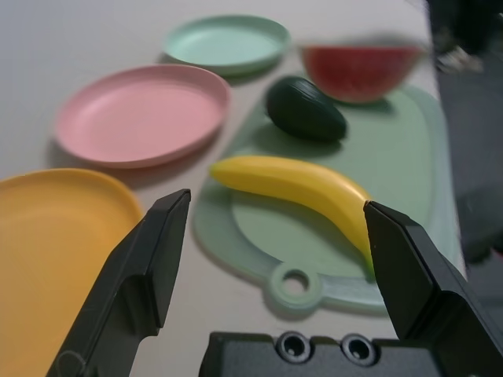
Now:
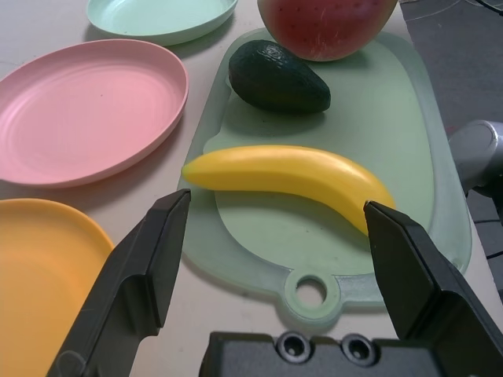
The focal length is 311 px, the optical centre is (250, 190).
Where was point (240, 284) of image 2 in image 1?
[237, 266]
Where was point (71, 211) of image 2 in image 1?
[117, 184]
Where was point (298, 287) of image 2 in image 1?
[285, 278]
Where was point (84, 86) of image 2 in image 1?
[148, 96]
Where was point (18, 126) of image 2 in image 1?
[91, 120]
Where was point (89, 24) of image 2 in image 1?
[162, 51]
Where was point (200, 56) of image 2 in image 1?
[247, 86]
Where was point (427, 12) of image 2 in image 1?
[484, 81]
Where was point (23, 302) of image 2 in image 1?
[66, 247]
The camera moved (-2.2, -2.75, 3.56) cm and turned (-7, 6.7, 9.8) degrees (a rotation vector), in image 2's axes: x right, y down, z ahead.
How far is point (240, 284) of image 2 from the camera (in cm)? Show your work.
Match in image 1: (237, 266)
Lens distortion: small
Without the rotation = (237, 266) rotated by (7, -6.7, -9.8) degrees = (211, 232)
Parallax in y = 232 - 284 = -52 px
Pixels from centre = 232 - 190 = 42 px
Depth = (focal length · move down - pixels from centre · move ahead) / parallax = (311 · (-2.75) - 42 · 3.56) / (-52) = (-855.25 - 149.52) / (-52) = -1004.77 / (-52) = 19.3 cm
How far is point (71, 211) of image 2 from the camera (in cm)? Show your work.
Match in image 1: (117, 184)
Lens distortion: small
Without the rotation = (117, 184) rotated by (7, -6.7, -9.8) degrees = (68, 172)
Parallax in y = 172 - 211 = -39 px
Pixels from centre = 172 - 190 = -18 px
Depth = (focal length · move down - pixels from centre · move ahead) / parallax = (311 · (-2.75) - (-18) · 3.56) / (-39) = (-855.25 - (-64.08)) / (-39) = -791.17 / (-39) = 20.3 cm
